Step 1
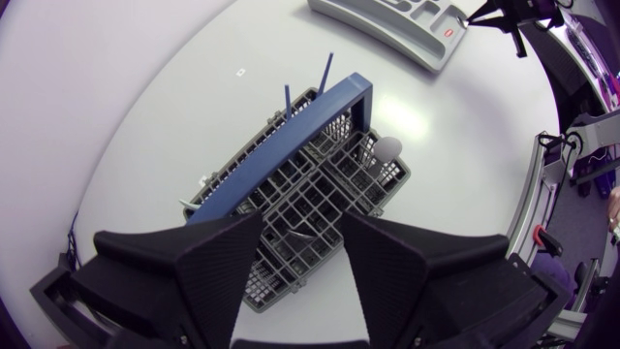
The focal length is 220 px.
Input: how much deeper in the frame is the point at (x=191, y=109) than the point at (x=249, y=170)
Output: The front-to-back separation from the point at (x=249, y=170) back to the point at (x=191, y=109) is 30.2 centimetres.
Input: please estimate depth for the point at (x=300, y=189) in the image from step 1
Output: The camera sees the point at (x=300, y=189) in the image from step 1 at a depth of 21.3 centimetres.
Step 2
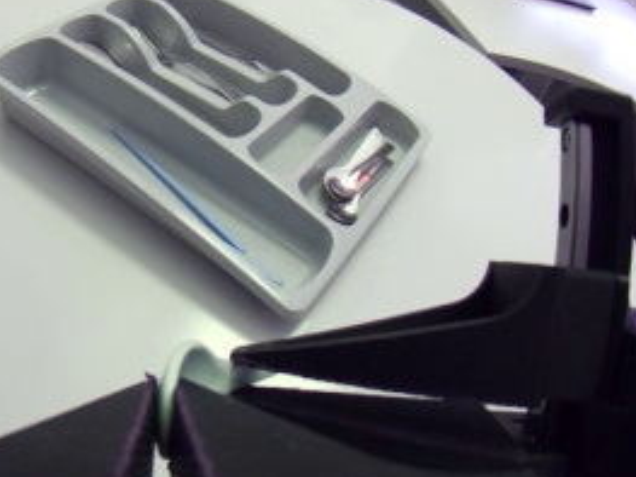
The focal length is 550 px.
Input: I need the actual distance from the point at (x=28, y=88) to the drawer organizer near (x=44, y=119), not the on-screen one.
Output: The Euclidean distance from the point at (x=28, y=88) to the drawer organizer near (x=44, y=119) measures 11.2 centimetres.
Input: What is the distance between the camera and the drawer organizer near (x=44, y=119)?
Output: From the lens, the drawer organizer near (x=44, y=119) is about 39.1 centimetres away.
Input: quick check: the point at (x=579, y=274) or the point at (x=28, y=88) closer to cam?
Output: Comparing the point at (x=579, y=274) with the point at (x=28, y=88), the nearer to the camera is the point at (x=579, y=274).
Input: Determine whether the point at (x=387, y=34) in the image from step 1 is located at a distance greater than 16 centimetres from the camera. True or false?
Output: true
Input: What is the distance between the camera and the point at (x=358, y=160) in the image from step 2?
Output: Measured from the camera, the point at (x=358, y=160) in the image from step 2 is 53.7 centimetres away.
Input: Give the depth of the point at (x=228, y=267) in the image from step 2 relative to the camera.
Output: Relative to the camera, the point at (x=228, y=267) in the image from step 2 sits at a depth of 38.3 centimetres.
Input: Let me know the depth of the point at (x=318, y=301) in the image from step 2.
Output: The point at (x=318, y=301) in the image from step 2 lies at roughly 42.7 centimetres from the camera.
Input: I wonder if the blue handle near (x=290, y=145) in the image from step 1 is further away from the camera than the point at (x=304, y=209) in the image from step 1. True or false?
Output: false
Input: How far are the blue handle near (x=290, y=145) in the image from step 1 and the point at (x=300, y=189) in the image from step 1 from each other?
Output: A straight line from the blue handle near (x=290, y=145) in the image from step 1 to the point at (x=300, y=189) in the image from step 1 would be 9.7 centimetres long.
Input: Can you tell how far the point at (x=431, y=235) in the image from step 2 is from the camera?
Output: Looking through the camera, the point at (x=431, y=235) in the image from step 2 is about 51.1 centimetres away.
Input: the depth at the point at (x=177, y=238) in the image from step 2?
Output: From the lens, the point at (x=177, y=238) in the image from step 2 is about 42.2 centimetres away.
